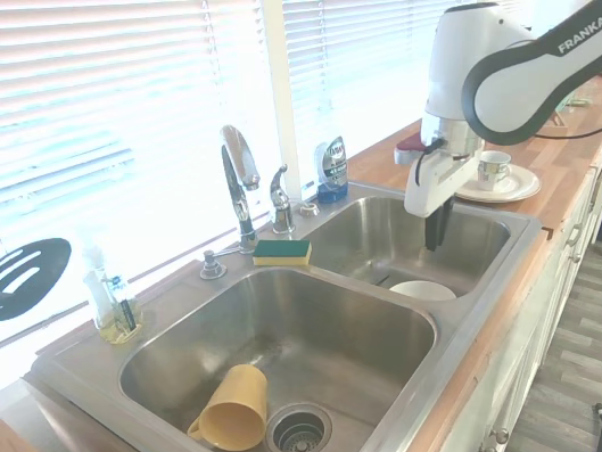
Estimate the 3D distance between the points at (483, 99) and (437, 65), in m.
0.126
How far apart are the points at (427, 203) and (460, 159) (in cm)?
8.9
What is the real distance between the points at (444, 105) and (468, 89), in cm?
9.4
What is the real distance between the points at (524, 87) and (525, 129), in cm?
4.4
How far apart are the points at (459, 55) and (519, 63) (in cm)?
11.7
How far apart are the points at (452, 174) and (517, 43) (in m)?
0.188
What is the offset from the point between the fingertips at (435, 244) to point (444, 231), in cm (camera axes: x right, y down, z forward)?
1.4, -2.1, -0.7
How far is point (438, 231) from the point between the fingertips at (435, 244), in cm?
4.6
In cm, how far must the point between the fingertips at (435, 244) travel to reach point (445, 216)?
5.0
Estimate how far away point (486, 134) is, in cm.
51.7
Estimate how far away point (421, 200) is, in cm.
61.9
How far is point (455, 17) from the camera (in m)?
0.548
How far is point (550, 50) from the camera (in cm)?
45.1
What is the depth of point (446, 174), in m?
0.651
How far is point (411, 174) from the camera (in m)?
0.614
